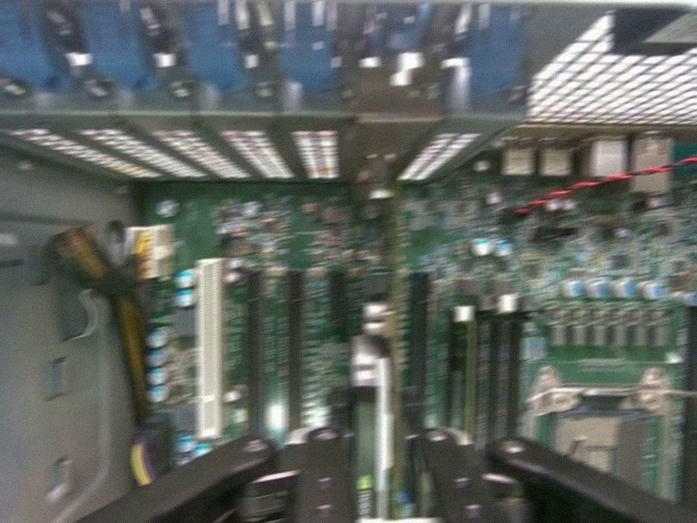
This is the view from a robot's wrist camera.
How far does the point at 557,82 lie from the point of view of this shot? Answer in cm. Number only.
13.4
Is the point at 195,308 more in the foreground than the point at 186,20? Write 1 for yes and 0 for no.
0
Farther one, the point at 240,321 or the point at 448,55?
point at 240,321
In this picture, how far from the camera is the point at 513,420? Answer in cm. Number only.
21.8
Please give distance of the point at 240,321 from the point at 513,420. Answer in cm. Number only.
14.8
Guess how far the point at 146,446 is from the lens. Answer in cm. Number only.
19.5
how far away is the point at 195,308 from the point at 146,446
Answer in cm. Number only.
6.6
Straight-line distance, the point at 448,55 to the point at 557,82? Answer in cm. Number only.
5.3
